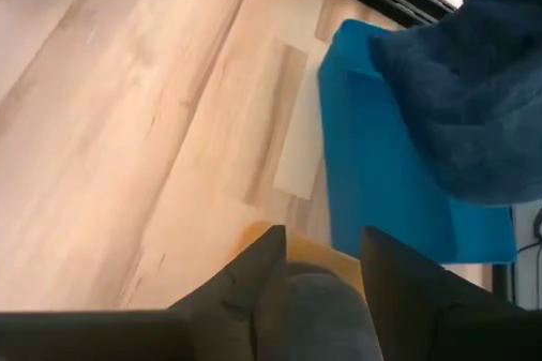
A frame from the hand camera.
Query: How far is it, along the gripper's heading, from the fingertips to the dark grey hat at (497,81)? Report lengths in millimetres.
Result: 183 millimetres
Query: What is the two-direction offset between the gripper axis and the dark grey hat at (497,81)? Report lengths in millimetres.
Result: right: 147 millimetres, up: 34 millimetres
